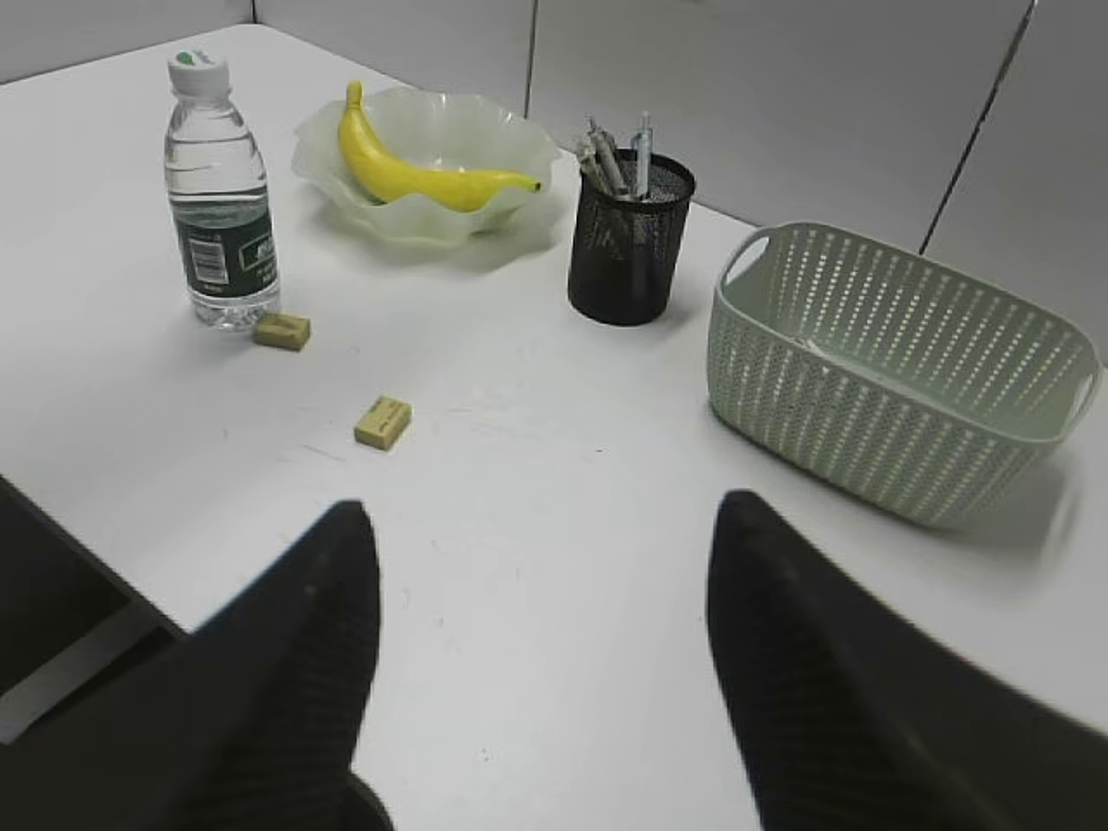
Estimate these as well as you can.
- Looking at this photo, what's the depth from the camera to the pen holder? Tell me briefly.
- 22.9 inches from the camera.
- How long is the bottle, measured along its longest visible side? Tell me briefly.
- Maybe 6.8 inches.
